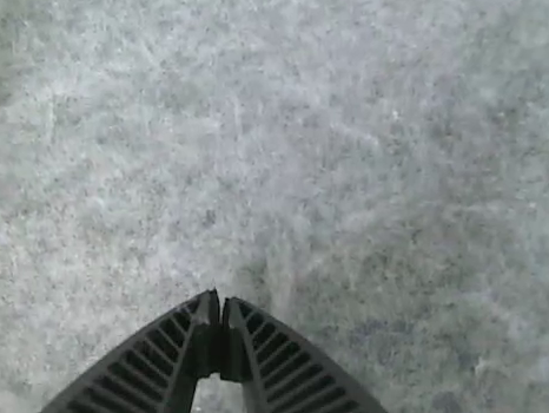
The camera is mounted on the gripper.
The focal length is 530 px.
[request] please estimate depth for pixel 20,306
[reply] around 15.3 centimetres
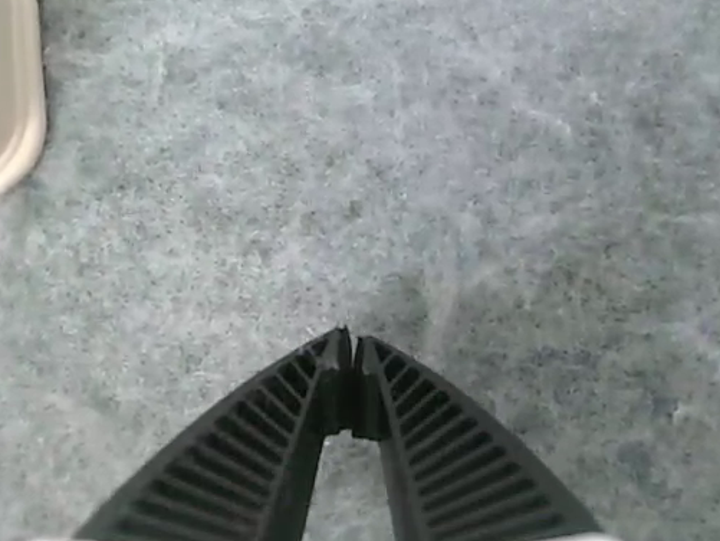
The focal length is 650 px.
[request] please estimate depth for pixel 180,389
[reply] around 14.9 centimetres
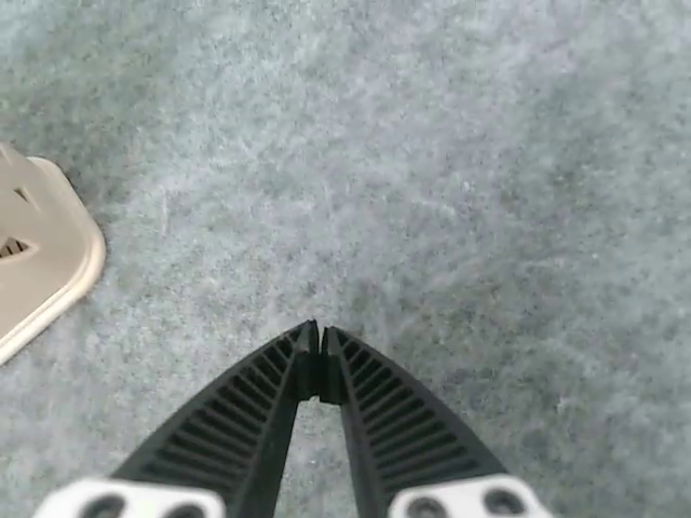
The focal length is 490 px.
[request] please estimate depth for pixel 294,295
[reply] around 16.1 centimetres
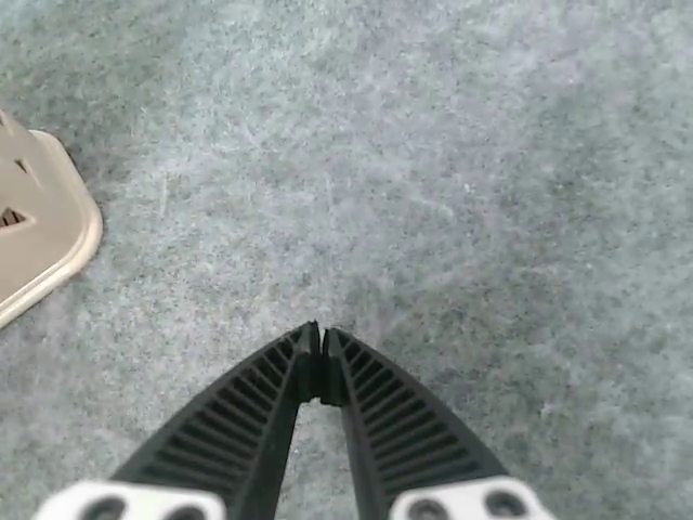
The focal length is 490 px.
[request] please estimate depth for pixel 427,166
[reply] around 16.6 centimetres
